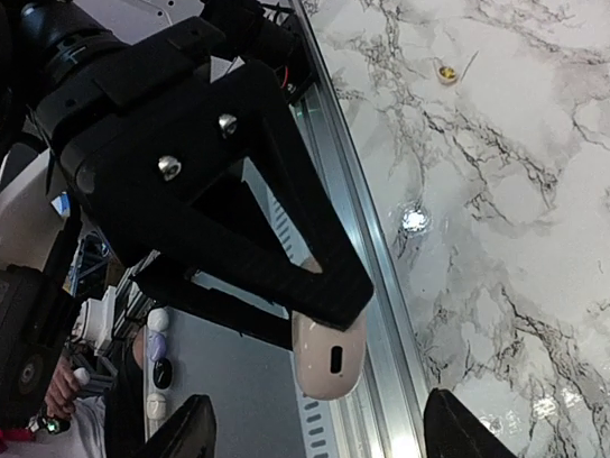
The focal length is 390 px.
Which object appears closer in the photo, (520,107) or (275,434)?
(520,107)

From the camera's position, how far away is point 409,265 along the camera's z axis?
0.25 meters

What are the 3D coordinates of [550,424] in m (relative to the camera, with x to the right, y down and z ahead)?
(0.121, 0.098, 0.148)

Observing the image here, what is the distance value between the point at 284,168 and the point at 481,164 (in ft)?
0.56

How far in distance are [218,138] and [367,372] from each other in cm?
20.9

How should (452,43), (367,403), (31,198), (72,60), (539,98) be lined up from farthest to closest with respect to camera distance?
(452,43), (367,403), (539,98), (72,60), (31,198)

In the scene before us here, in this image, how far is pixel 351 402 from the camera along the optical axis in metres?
0.26

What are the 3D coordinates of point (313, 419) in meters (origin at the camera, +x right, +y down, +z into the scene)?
(0.006, 0.152, 0.284)

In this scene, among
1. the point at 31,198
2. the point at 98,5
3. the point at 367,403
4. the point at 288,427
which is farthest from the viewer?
the point at 98,5

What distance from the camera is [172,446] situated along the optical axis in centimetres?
6.8

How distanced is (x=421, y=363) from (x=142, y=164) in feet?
0.66

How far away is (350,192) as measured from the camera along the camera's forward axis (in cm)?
32.4

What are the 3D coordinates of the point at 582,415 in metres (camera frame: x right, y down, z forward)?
(0.132, 0.091, 0.137)

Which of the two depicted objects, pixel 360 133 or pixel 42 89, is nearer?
pixel 42 89

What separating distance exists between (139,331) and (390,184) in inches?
27.79

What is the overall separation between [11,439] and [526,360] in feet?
3.42

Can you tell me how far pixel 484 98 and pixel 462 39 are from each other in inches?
2.59

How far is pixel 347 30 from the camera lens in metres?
0.40

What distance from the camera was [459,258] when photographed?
22.3 cm

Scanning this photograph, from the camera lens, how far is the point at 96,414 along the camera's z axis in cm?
85.7

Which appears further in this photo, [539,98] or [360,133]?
[360,133]

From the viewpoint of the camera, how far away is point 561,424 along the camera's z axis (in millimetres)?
144

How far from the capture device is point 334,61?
404mm
